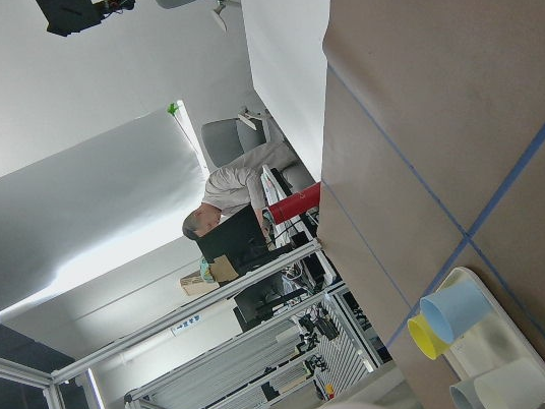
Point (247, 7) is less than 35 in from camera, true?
no
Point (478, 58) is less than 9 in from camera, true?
no
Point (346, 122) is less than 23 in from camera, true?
no
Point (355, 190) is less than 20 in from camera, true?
no
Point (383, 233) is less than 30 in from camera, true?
no
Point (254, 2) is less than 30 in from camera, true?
no
